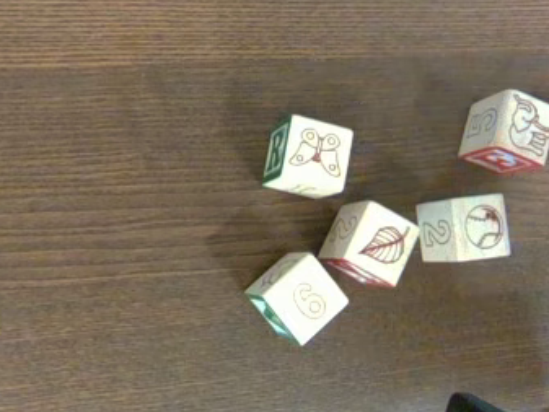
Between the spot at pixel x=522, y=240 and the spot at pixel x=2, y=57, which is further from where the shot was taken?
1) the spot at pixel x=522, y=240
2) the spot at pixel x=2, y=57

1) the spot at pixel x=522, y=240

Could you estimate how far the spot at pixel x=445, y=28 is from the camera?
1) 77.1 cm
2) 31.7 cm
3) 49.4 cm

2) 31.7 cm

Give me the depth of the spot at pixel x=338, y=7.
1) 45.4 cm
2) 69.3 cm
3) 19.5 cm
4) 29.7 cm

4) 29.7 cm

How far is the spot at pixel x=207, y=17 from me, looking through this camera?
1) 43.8 cm
2) 27.3 cm

2) 27.3 cm

Depth to the spot at pixel x=442, y=355, please.
1) 59.0 cm
2) 29.4 cm

2) 29.4 cm

From this vantage point, how far off is the spot at pixel x=473, y=36?
1) 68.6 cm
2) 32.3 cm
3) 146.1 cm

2) 32.3 cm

